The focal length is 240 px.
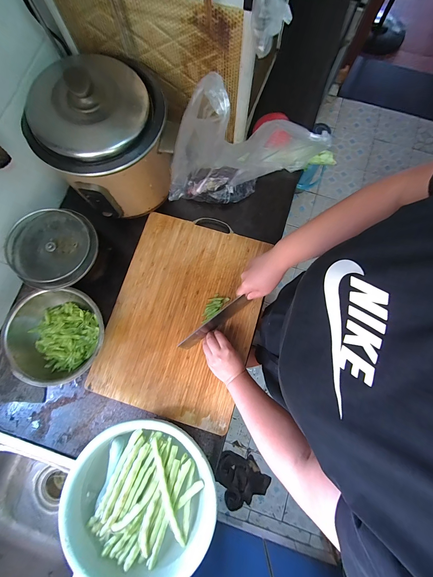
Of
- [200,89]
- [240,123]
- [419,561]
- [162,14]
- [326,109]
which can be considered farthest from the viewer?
[326,109]

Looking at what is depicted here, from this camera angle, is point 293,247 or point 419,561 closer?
point 419,561

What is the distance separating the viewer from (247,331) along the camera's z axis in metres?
0.56

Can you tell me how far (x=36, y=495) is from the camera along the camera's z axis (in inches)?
25.72

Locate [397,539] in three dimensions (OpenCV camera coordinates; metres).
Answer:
(0.130, 0.181, 0.172)

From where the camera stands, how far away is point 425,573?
0.15m

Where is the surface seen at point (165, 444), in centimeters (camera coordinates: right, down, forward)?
(-10.1, 30.7, 47.1)

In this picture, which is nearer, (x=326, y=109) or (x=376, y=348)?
(x=376, y=348)

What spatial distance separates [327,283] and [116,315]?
0.47 m

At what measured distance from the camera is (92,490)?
47.0 centimetres

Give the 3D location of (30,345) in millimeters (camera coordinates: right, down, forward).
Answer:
(-416, 128, 536)

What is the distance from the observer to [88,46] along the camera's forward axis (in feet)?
1.54

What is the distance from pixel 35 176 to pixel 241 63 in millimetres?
483

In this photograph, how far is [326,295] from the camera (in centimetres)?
26.3

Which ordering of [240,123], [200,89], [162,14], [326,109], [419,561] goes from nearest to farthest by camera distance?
[419,561], [200,89], [162,14], [240,123], [326,109]

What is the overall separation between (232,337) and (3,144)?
24.19 inches

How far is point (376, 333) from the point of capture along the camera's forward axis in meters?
0.22

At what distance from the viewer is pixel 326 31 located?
862mm

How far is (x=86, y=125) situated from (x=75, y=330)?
407 millimetres

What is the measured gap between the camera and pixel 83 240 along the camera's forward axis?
52.4 cm

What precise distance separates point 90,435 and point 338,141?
1924 millimetres

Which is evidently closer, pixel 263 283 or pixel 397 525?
pixel 397 525

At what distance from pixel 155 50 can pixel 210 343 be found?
569 mm
